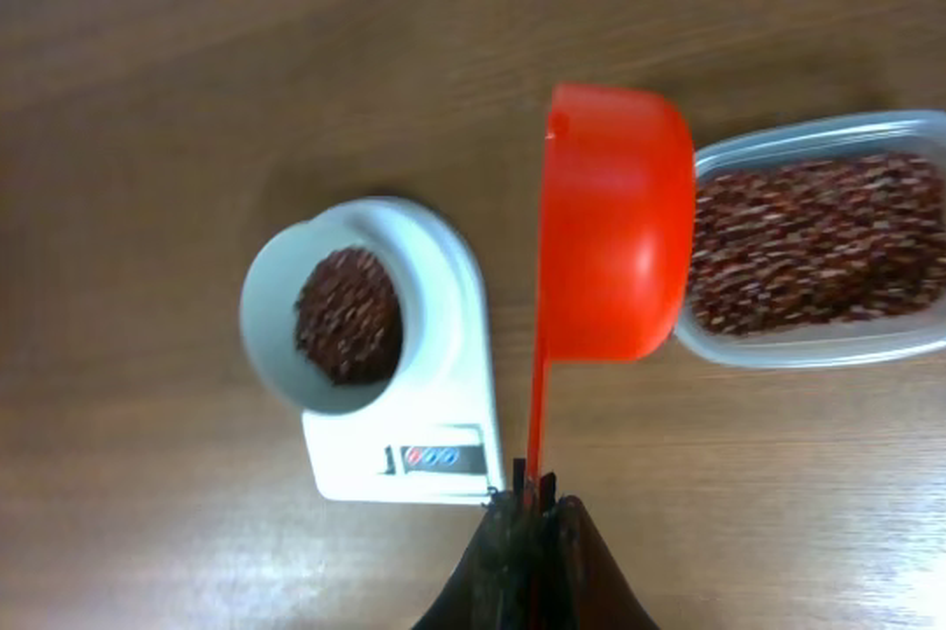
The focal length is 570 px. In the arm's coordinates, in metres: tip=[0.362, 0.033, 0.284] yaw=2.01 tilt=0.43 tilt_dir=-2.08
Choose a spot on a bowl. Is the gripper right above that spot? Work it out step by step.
Bowl: pixel (943, 137)
Going straight down, the gripper lands at: (663, 330)
Error right in the picture ≈ 0.131 m
Error up in the picture ≈ 0.102 m
Picture right, in the arm's axes = (cos(yaw), sin(yaw)) = (cos(2.01), sin(2.01)) = (-0.425, 0.905)
Picture up, in the arm's axes = (-sin(yaw), cos(yaw)) = (-0.905, -0.425)
Move = error right * picture right + error up * picture up = 0.131 * (-0.425, 0.905) + 0.102 * (-0.905, -0.425) = (-0.148, 0.075) m
Goal = tip + move = (0.362, 0.033) + (-0.148, 0.075) = (0.214, 0.108) m
Length of the move = sqrt((-0.148)^2 + 0.075^2) = 0.166 m
Lined up (within 0.02 m)? 0.166 >= 0.02, so no
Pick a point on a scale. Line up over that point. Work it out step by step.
Scale: pixel (402, 434)
Going straight down, the gripper lands at: (663, 330)
Error right in the picture ≈ -0.185 m
Error up in the picture ≈ -0.081 m
Picture right, in the arm's axes = (cos(yaw), sin(yaw)) = (cos(2.01), sin(2.01)) = (-0.425, 0.905)
Picture up, in the arm's axes = (-sin(yaw), cos(yaw)) = (-0.905, -0.425)
Move = error right * picture right + error up * picture up = -0.185 * (-0.425, 0.905) + (-0.081) * (-0.905, -0.425) = (0.152, -0.133) m
Goal = tip + move = (0.362, 0.033) + (0.152, -0.133) = (0.514, -0.100) m
Length of the move = sqrt(0.152^2 + (-0.133)^2) = 0.202 m
Lined up already (within 0.02 m)? 0.202 >= 0.02, so no
